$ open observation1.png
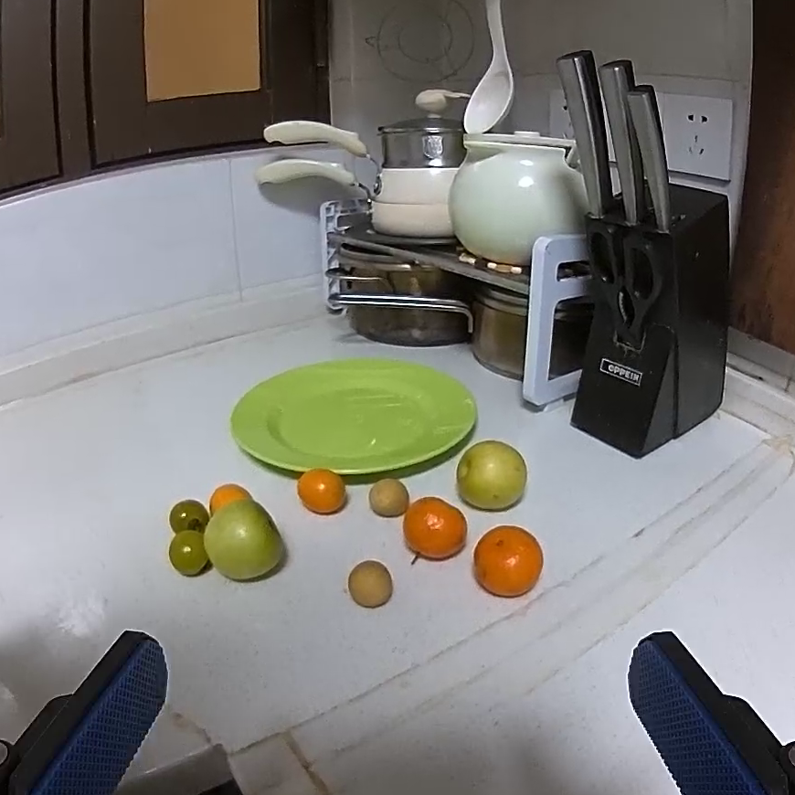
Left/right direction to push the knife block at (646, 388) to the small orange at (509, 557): left.
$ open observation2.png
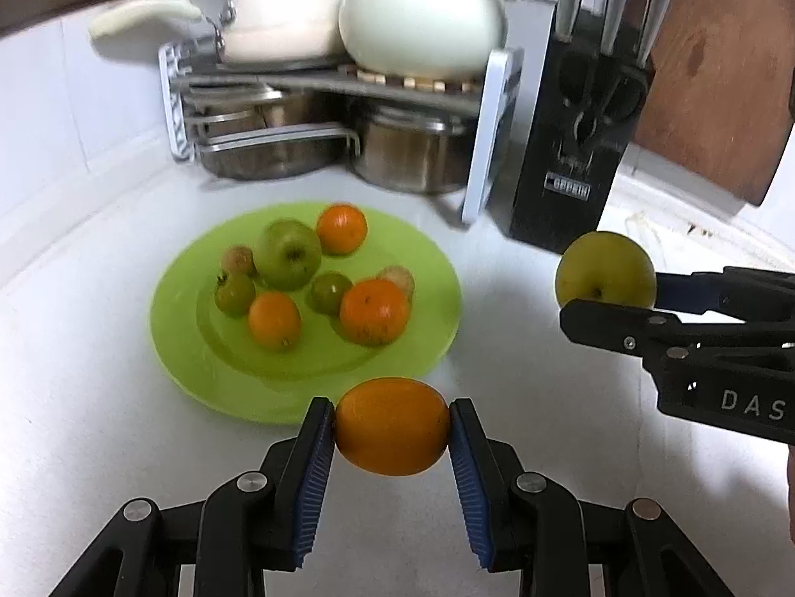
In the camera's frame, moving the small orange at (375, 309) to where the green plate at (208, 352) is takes 10.7 cm left, 2.8 cm down and 0.2 cm back.
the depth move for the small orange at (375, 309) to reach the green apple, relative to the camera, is closer
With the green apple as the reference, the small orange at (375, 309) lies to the left in the picture.
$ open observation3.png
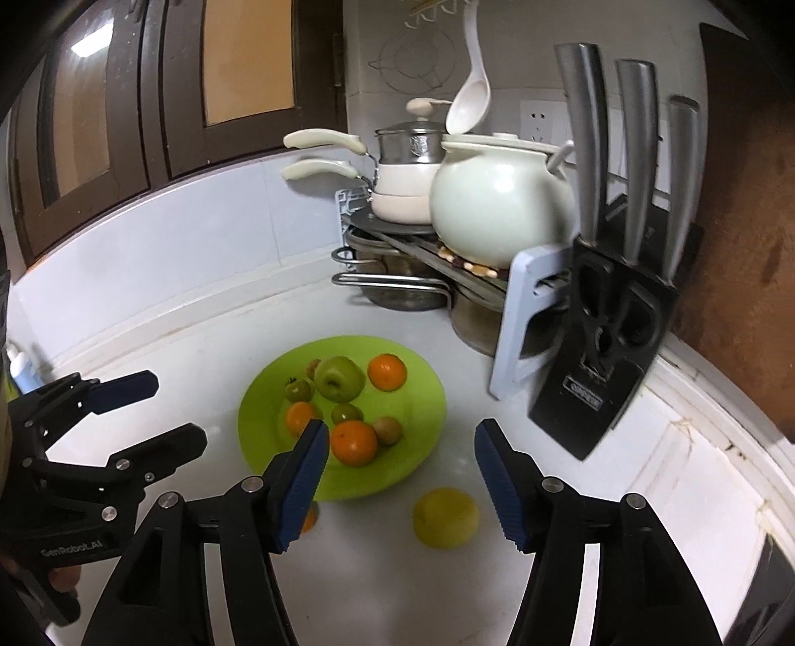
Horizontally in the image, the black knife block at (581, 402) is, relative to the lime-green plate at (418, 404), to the right.
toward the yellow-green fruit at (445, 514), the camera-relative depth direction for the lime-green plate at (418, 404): closer
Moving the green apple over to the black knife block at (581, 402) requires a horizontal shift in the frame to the right.
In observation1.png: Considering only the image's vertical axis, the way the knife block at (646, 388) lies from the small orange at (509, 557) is up.
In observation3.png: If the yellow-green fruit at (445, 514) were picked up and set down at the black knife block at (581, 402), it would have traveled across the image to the right.
